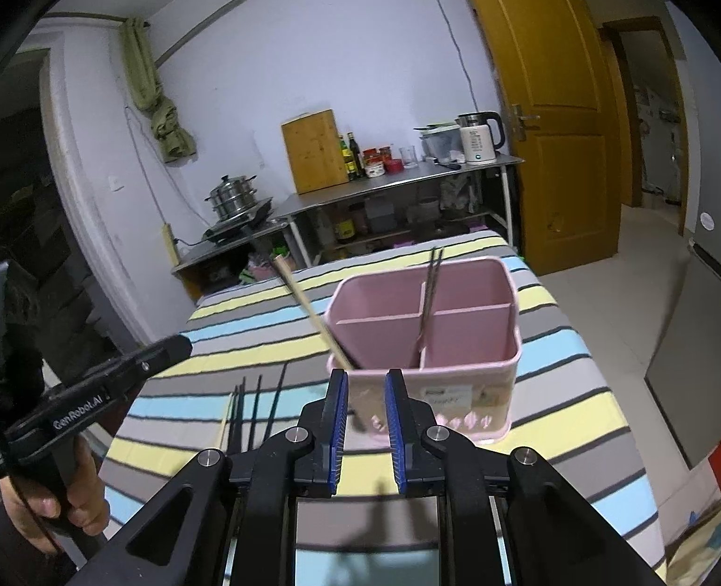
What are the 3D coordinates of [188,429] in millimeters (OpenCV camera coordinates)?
(-257, 199, 339)

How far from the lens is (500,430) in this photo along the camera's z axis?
221 mm

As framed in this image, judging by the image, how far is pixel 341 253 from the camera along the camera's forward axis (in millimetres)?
1702

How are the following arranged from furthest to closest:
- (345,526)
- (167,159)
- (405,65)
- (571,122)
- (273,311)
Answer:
(167,159)
(405,65)
(571,122)
(273,311)
(345,526)

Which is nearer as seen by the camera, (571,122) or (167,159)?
(571,122)

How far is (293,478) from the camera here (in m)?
0.063

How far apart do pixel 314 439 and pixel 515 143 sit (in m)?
1.491

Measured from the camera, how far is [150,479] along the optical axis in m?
0.264

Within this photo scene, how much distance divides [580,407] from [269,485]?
0.290 metres

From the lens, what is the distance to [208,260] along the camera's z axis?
1.522 m

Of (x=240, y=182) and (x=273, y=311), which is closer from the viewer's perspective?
(x=273, y=311)

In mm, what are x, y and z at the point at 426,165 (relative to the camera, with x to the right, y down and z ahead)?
(341, -667, 1375)

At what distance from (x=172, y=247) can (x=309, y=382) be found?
55.21 inches

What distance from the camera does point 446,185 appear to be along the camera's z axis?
1.441 m

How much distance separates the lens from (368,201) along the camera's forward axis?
1.537 metres

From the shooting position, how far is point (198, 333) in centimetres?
57.6

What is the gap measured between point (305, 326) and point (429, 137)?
127.7 cm
